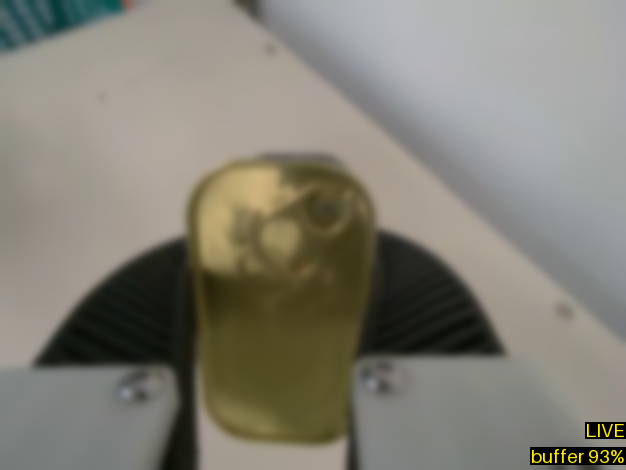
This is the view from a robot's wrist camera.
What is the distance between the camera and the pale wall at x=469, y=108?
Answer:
About 15.4 in
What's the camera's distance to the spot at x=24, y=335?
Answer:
About 12.2 in
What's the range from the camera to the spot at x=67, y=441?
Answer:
About 2.1 in
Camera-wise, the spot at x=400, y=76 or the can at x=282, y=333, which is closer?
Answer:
The can at x=282, y=333
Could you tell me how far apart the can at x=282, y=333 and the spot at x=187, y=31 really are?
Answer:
About 20.1 in
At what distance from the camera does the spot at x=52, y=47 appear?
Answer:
About 18.1 in
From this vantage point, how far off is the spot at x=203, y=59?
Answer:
About 18.6 in
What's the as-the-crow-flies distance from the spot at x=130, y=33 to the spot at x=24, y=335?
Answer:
About 14.9 in
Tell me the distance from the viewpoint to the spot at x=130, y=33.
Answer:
About 19.0 in
